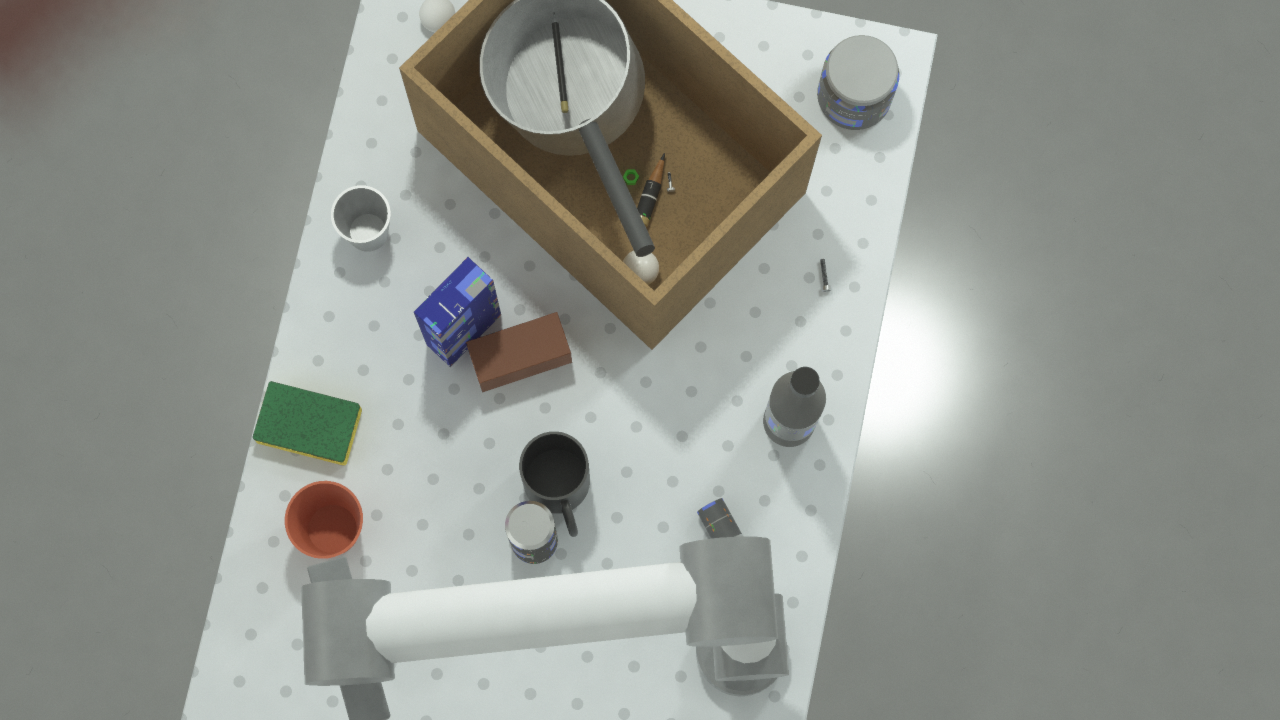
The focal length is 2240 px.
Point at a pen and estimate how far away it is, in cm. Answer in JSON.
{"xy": [559, 65], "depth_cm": 251.2}
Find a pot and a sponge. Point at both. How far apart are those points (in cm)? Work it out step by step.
Pot: pixel (589, 81), depth ≈ 254.2 cm
Sponge: pixel (307, 423), depth ≈ 252.0 cm
Gap across the image ≈ 50.1 cm
Depth gap = 254.2 − 252.0 = 2.2 cm
Straight-line distance = √(gap across the image² + depth gap²) = √(50.1² + 2.2²) = 50.1 cm
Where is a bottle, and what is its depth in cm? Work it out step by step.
Location: (794, 407)
Edges: (769, 397), (820, 414)
Size in the image = √((820 − 769)² + (414 − 397)²) = 54 px
True size ≈ 5.8 cm
Distance from the camera = focal length × true size / size in the image = 2240 × 5.8 / 54 = 240.6 cm
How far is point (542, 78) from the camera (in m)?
2.554
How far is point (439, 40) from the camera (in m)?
2.415
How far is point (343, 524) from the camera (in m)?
2.521
